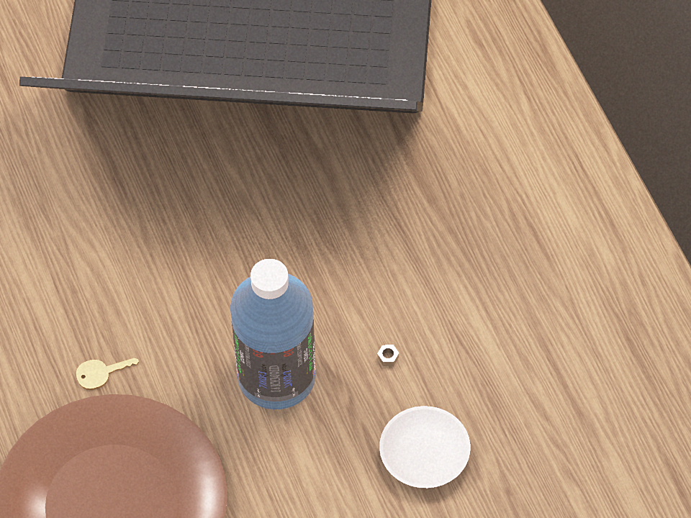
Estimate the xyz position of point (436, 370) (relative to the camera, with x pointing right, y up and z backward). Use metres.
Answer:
(0.079, -0.096, -2.142)

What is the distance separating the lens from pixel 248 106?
89.84 inches

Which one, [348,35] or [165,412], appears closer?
[165,412]

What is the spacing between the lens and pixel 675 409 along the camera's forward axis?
2.120 meters

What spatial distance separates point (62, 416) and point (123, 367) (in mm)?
73

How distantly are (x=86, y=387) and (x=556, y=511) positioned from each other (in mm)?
416

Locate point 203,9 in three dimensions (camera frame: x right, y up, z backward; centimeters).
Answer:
(-13.3, 23.3, -232.1)

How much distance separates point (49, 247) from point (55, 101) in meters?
0.156

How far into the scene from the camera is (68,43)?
2.305m

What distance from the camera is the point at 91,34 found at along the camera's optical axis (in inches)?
90.94

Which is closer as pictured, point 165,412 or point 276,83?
point 165,412

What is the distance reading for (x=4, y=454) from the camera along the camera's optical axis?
6.908ft

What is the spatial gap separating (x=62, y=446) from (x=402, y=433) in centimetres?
28.8

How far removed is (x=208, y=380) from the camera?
2139 millimetres

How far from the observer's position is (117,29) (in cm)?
231.1

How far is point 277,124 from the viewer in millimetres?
2271

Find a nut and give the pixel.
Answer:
[388,360]

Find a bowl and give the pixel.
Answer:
[425, 447]

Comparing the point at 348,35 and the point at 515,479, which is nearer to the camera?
the point at 515,479
